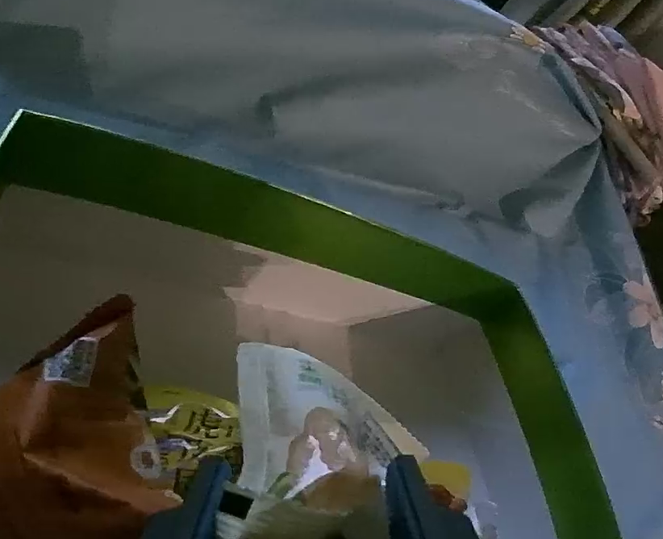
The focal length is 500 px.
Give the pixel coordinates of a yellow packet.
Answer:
[194, 424]

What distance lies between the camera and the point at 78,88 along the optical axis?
295mm

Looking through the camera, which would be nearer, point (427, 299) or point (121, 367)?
point (121, 367)

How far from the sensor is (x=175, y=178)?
186 mm

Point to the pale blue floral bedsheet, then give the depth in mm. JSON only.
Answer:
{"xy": [231, 21], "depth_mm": 351}

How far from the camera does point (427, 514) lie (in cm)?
9.1

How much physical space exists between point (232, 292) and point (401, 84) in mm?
323

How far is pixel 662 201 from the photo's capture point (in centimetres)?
78.5

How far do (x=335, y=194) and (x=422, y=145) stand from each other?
0.160m

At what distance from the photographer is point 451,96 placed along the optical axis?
19.30 inches

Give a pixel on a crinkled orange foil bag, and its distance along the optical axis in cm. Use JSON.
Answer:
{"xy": [53, 457], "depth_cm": 9.7}

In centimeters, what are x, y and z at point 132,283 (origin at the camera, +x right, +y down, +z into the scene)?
(-7.9, 0.4, 18.7)

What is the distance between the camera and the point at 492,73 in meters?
0.510

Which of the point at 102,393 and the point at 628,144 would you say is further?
the point at 628,144

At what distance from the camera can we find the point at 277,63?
15.21 inches

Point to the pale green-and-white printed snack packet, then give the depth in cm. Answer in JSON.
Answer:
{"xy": [327, 432], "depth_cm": 12.0}

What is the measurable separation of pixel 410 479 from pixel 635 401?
55.1 cm

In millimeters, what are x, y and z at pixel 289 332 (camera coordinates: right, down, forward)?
(-20, 31, 242)

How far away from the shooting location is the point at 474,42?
0.481 m

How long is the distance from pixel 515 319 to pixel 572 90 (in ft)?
1.618
